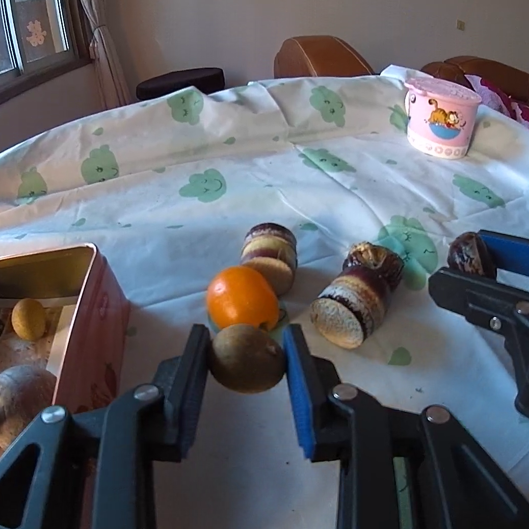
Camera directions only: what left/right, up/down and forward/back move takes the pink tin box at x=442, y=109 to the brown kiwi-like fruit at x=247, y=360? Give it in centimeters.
Left by 21.9 cm, down by 19.7 cm and back by 16.9 cm
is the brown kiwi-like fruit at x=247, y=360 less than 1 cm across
No
